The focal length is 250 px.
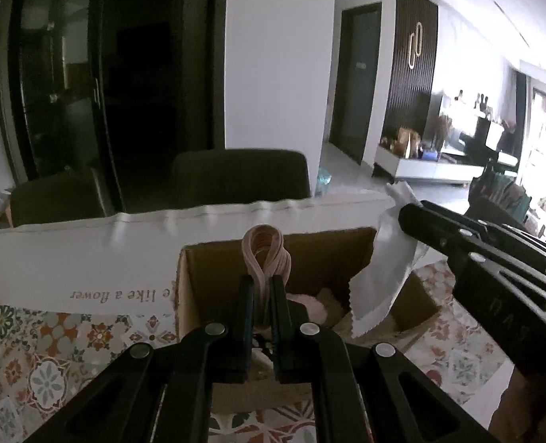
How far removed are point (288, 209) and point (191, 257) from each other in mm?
375

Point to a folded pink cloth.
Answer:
[264,254]

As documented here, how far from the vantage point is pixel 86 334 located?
0.885 ft

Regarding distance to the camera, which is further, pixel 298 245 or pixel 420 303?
pixel 298 245

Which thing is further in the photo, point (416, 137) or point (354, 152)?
point (354, 152)

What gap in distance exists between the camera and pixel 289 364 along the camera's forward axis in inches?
2.64

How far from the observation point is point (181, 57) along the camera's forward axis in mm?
1089

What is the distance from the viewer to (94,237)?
45.4 cm

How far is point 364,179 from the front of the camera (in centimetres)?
257.2

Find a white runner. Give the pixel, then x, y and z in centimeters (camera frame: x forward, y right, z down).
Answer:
[65, 251], at (40.3, -46.9, 7.0)

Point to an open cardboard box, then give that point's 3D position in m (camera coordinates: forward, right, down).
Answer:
[216,268], at (0.266, -0.063, 0.053)

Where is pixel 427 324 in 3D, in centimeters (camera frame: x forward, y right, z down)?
(17.6, 14.2, 9.3)

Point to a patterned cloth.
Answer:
[45,343]

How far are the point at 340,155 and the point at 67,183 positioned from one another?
3145 mm

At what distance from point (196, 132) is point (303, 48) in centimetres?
81.3

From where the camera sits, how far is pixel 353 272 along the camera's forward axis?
1.089 ft

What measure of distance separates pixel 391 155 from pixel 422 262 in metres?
2.098

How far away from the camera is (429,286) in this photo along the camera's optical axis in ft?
1.327

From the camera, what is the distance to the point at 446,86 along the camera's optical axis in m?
2.105

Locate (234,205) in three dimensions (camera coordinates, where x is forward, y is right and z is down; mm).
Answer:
(589, -94, -38)

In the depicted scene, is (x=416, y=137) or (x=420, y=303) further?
(x=416, y=137)
